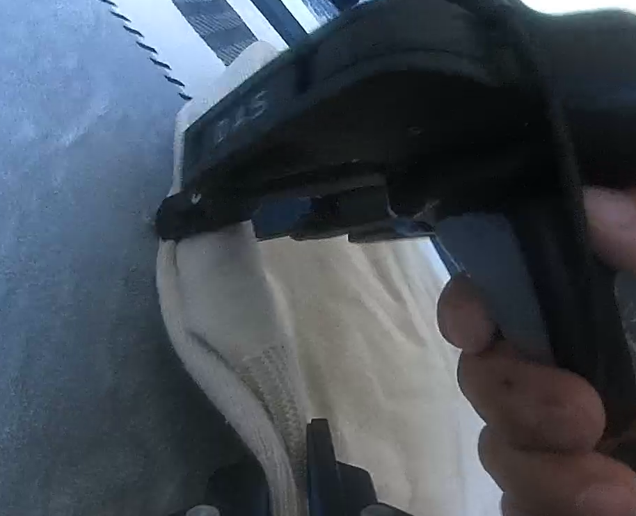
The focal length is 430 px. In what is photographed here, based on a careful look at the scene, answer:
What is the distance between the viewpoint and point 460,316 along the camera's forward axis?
0.328ft

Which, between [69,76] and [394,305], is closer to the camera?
[69,76]

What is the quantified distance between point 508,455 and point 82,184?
14.3 cm

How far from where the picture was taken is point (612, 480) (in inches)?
2.81

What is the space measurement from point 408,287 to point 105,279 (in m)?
0.200

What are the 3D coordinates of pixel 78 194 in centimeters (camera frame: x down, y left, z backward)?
(-2.2, 7.2, -11.5)

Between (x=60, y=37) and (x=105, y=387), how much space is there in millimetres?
132

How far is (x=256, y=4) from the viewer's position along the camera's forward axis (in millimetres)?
350

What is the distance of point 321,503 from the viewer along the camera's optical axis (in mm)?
80

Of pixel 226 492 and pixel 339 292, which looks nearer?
pixel 226 492

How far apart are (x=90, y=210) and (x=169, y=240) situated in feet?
0.098

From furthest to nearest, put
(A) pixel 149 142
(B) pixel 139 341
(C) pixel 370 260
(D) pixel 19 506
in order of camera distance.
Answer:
(C) pixel 370 260 > (A) pixel 149 142 > (B) pixel 139 341 > (D) pixel 19 506

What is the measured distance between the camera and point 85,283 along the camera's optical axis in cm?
10.6

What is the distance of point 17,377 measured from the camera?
7.8 cm

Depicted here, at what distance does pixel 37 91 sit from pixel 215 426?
0.128m

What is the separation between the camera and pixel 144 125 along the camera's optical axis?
0.502 ft

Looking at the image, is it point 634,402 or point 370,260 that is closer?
point 634,402

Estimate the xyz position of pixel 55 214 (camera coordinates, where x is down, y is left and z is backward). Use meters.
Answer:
(-0.015, 0.074, -0.105)

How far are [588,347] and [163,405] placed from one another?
113 millimetres

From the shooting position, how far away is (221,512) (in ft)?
0.240

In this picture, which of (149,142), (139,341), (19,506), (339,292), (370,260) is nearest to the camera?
(19,506)

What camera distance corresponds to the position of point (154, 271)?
0.429ft

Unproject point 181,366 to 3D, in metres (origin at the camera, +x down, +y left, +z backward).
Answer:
(0.033, 0.043, -0.127)
